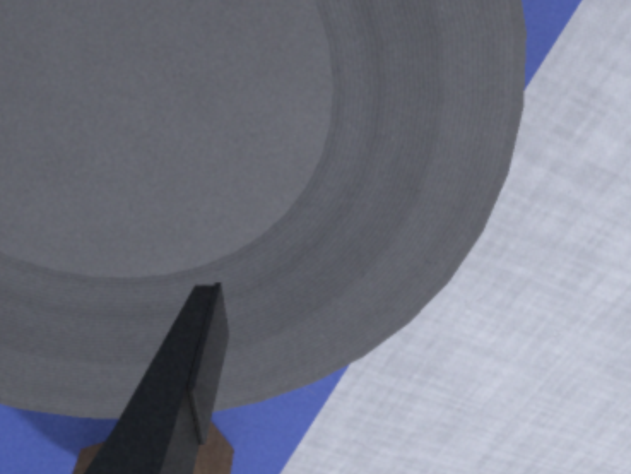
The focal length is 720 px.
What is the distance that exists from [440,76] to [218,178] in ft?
0.259

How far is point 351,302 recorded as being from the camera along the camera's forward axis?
0.246 metres

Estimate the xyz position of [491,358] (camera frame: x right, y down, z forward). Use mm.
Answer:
(70, 48, 285)

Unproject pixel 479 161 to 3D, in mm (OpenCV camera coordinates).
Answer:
(48, -22, 208)

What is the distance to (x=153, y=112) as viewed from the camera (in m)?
0.219

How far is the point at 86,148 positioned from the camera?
0.227m

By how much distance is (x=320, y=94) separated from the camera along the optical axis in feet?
0.700

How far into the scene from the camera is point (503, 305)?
0.880 ft

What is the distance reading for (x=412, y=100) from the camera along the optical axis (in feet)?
0.673

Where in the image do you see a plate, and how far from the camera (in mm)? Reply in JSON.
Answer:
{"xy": [156, 76], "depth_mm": 212}

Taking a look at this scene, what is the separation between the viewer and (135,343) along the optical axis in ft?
0.872

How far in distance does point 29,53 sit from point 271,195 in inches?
3.21

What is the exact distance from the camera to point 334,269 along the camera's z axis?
0.799ft
